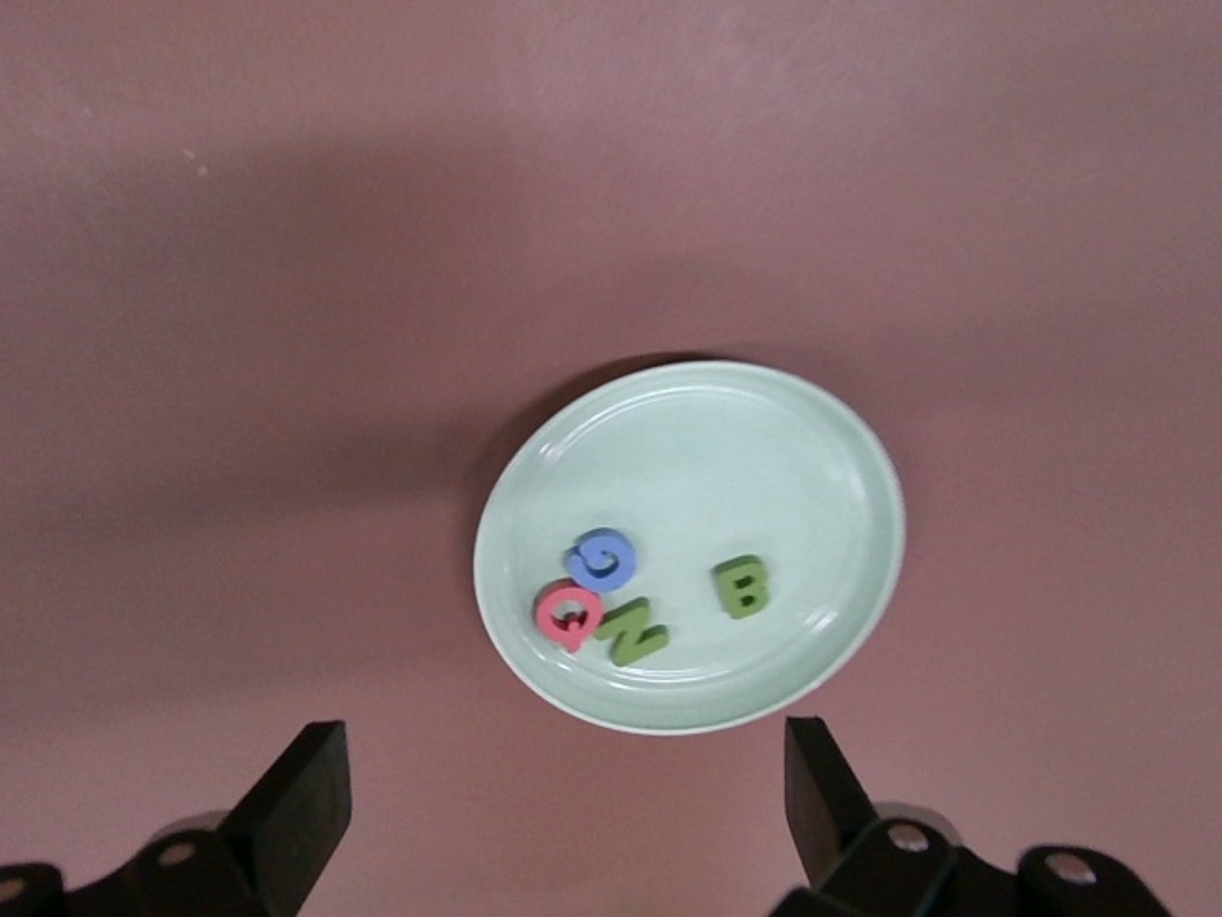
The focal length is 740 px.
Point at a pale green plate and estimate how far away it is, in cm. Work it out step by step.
Location: (715, 463)
Endpoints: (476, 547), (902, 547)
Size in the image = 902 − 476 = 426 px
True size ≈ 19.8 cm
Depth = focal length × true size / size in the image = 740 × 19.8 / 426 = 34.4 cm
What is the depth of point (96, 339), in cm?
30.0
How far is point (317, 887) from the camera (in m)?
0.44
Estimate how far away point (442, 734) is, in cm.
40.1
